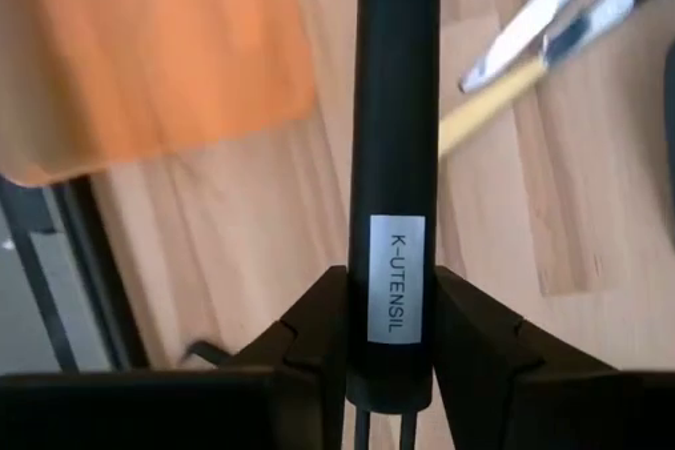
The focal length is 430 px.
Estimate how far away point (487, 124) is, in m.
0.259
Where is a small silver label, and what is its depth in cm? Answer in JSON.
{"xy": [397, 230], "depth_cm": 9.5}
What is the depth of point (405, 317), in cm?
9.3
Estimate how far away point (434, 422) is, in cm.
30.6
